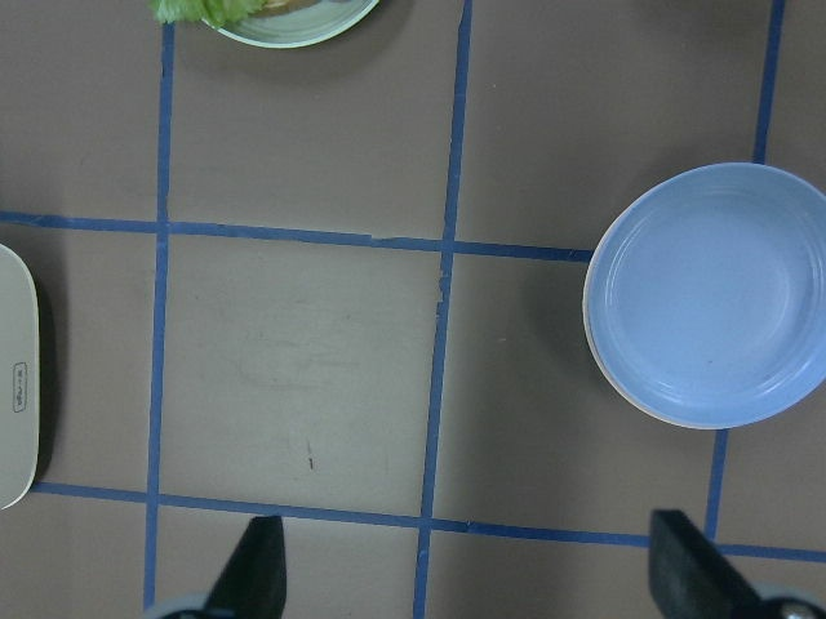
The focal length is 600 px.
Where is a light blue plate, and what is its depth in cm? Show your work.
Position in the image: (704, 303)
Edge pixels: (704, 167), (704, 427)
Apparent size = 427 - 167 = 260 px
Physical size ≈ 20.8 cm
Distance from the camera = focal length · physical size / apparent size = 600 · 20.8 / 260 = 48.0 cm
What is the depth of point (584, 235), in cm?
49.8
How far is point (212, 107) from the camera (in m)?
0.497
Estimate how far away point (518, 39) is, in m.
0.478
